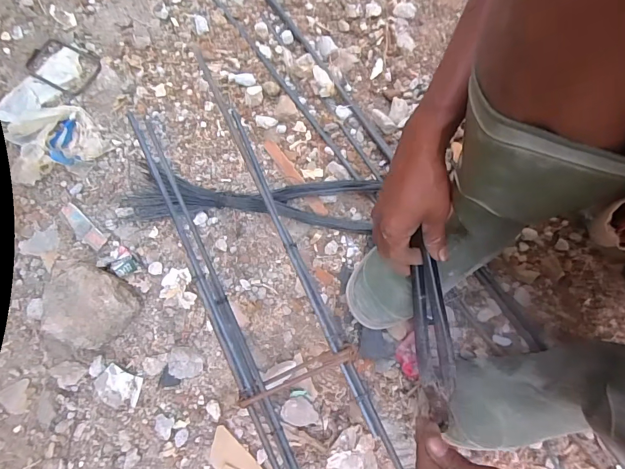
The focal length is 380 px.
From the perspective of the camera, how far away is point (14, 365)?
1.684 ft

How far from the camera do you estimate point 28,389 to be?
50.4 centimetres

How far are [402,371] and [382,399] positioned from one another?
44 millimetres

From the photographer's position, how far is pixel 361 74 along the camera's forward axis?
2.001 feet

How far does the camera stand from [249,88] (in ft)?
1.951

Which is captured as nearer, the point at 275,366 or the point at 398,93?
the point at 275,366

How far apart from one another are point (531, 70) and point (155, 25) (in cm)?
62.7

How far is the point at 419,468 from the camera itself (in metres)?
0.333

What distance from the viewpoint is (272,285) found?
0.536 meters

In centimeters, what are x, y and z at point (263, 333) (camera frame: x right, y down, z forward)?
(-6.7, 13.5, 52.4)

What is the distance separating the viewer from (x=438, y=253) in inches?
16.19

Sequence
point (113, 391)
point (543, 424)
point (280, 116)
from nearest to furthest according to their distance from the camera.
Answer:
point (543, 424)
point (113, 391)
point (280, 116)

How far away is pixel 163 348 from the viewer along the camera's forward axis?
0.515 m

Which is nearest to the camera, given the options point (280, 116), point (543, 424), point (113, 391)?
point (543, 424)

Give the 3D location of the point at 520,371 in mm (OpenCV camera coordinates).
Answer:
(242, 160, 447)

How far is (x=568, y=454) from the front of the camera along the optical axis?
1.578ft

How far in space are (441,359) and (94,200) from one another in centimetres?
52.1

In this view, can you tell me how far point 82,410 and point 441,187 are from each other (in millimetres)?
521

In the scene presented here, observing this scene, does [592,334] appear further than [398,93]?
No

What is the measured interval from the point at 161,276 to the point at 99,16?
1.464ft

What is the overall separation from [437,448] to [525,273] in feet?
1.003

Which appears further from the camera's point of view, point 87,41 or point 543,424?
point 87,41

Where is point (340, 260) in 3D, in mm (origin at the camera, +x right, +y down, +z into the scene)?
(39, 36, 546)
